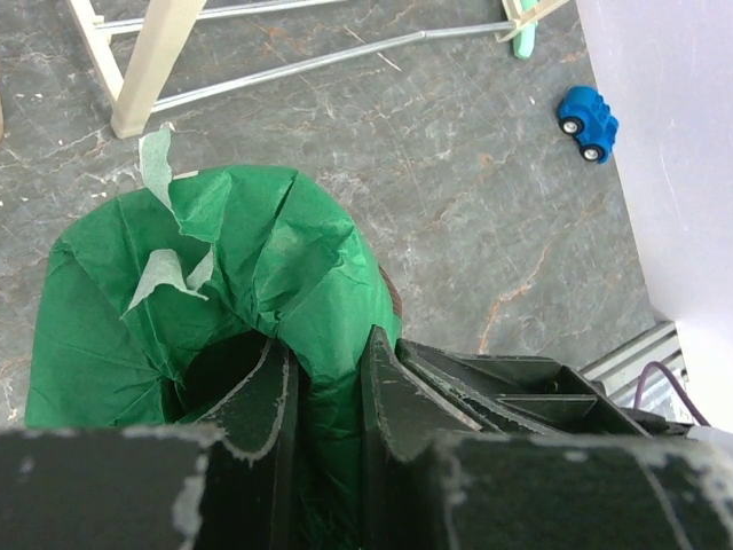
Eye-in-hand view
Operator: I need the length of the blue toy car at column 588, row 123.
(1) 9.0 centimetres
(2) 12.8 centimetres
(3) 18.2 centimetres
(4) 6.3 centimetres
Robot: 1
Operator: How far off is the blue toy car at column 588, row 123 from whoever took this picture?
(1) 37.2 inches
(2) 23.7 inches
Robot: 2
